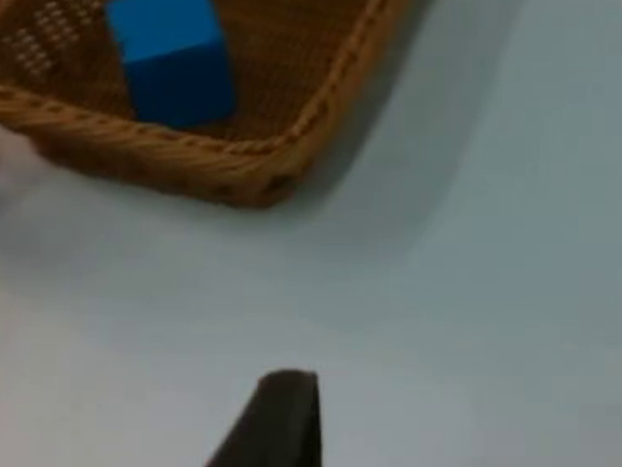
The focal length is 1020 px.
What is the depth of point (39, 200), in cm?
50.7
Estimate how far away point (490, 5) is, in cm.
58.6
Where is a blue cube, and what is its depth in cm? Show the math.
Location: (166, 27)
Edges: (124, 71), (225, 41)
Size in the image = √((225 - 124)² + (71 - 41)²) = 105 px
Physical size ≈ 4.9 cm
Depth = focal length × physical size / size in the image = 1020 × 4.9 / 105 = 47.6 cm
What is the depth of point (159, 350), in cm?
44.7
